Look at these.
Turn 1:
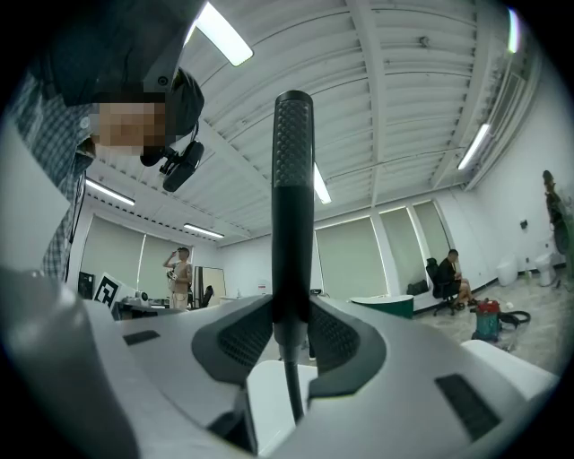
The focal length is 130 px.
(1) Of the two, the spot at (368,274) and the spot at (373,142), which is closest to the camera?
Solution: When the spot at (368,274) and the spot at (373,142) are compared by distance to the camera, the closer is the spot at (373,142).
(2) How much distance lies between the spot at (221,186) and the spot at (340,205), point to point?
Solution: Taking depth into account, the spot at (221,186) and the spot at (340,205) are 3.01 m apart.
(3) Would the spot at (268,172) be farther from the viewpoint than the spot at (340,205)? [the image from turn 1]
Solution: No.
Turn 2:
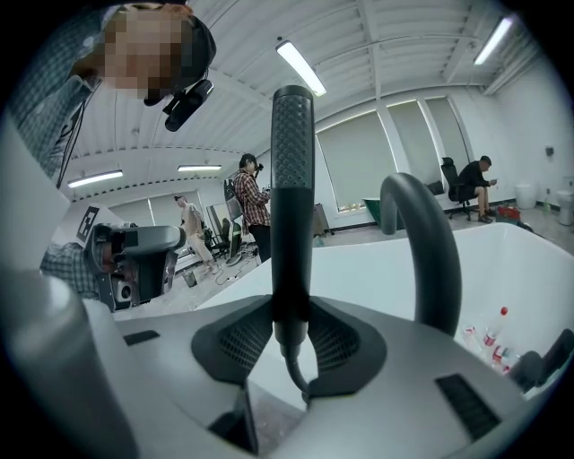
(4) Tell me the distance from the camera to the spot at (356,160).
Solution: In camera coordinates, the spot at (356,160) has a depth of 2.94 m.
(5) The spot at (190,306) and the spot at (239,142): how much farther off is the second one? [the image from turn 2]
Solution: From the viewpoint, the spot at (239,142) is farther than the spot at (190,306) by approximately 1.47 m.
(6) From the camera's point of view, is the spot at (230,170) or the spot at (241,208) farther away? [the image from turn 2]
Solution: Comparing the spot at (230,170) and the spot at (241,208), the more distant object is the spot at (230,170).
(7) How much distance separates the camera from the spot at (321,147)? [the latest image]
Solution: The estimated depth of the spot at (321,147) from the camera is 3.27 m.
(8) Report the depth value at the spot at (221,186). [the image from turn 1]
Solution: The depth of the spot at (221,186) is 2.47 m.
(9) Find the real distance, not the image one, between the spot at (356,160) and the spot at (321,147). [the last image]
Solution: Between the spot at (356,160) and the spot at (321,147), the distance is 1.00 m.
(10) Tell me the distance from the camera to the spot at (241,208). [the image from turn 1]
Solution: In camera coordinates, the spot at (241,208) has a depth of 3.32 m.
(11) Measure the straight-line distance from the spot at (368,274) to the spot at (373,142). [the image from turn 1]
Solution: The direct distance between the spot at (368,274) and the spot at (373,142) works out to 2.96 m.
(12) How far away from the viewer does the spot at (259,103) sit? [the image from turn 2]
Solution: Along the camera's viewing axis, the spot at (259,103) is 1.81 m out.
